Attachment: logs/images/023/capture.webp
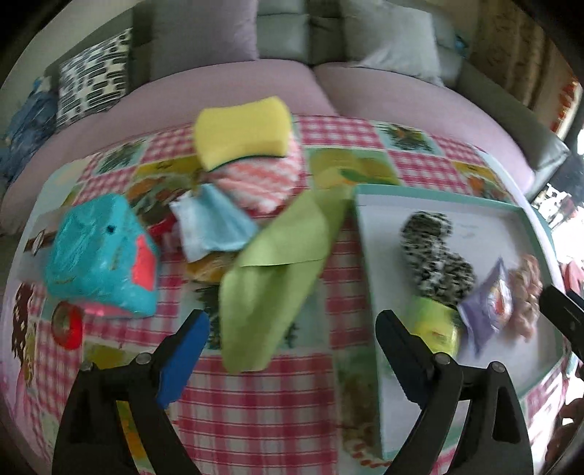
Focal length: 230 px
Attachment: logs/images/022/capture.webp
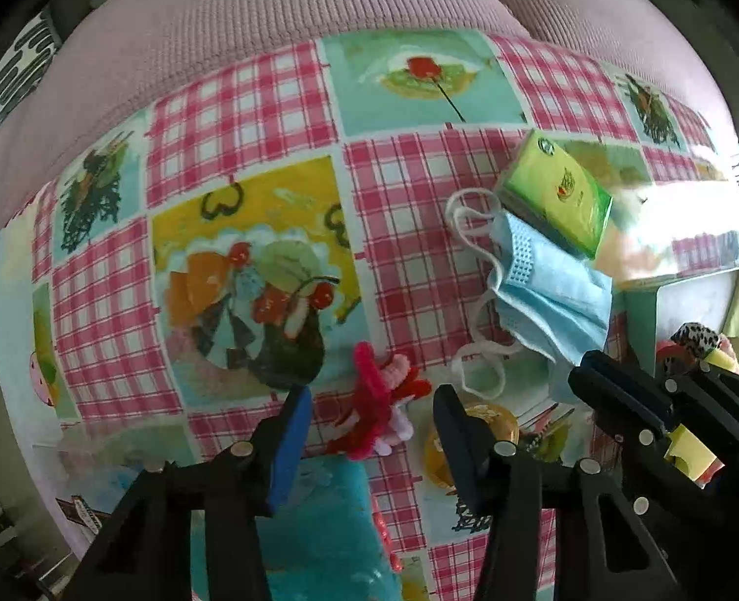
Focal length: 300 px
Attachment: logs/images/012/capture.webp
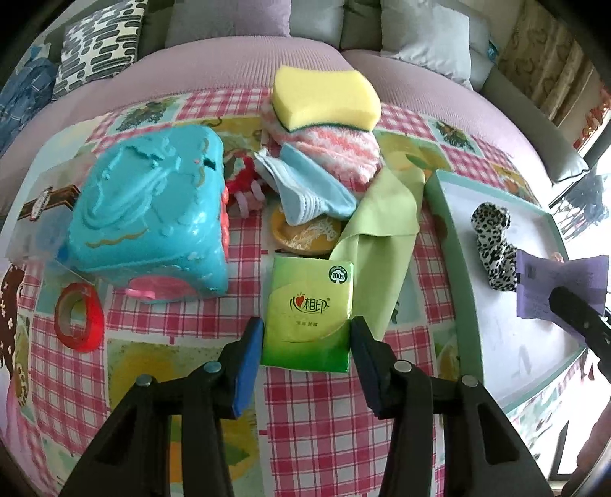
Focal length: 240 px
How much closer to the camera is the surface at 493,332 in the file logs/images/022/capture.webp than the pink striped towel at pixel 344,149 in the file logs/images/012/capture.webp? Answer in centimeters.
5.2
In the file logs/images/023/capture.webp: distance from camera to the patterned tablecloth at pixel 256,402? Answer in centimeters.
13.7
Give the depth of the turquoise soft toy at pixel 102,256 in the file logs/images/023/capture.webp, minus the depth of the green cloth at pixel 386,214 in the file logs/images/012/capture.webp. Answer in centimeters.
-6.7
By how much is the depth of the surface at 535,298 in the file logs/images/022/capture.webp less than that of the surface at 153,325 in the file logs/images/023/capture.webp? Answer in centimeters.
3.9
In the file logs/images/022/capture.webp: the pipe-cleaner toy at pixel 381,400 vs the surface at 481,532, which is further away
surface at 481,532
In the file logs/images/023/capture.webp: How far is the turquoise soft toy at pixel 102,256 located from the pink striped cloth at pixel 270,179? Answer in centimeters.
16.5
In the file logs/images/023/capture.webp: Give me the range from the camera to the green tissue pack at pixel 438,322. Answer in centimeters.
13.7
